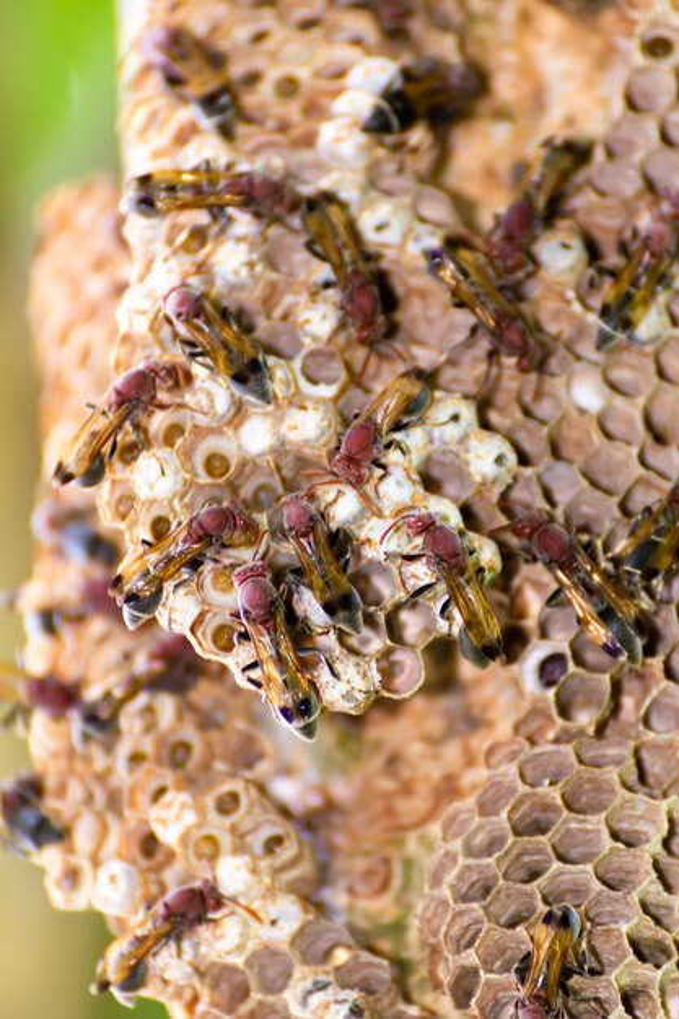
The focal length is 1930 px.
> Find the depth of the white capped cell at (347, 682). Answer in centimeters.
13.8 centimetres
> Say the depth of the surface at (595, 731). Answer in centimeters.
14.9 centimetres
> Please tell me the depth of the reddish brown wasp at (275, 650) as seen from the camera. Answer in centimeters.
13.4 centimetres
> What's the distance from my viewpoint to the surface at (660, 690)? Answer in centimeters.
14.7 centimetres
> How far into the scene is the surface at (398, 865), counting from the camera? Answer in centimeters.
15.7 centimetres
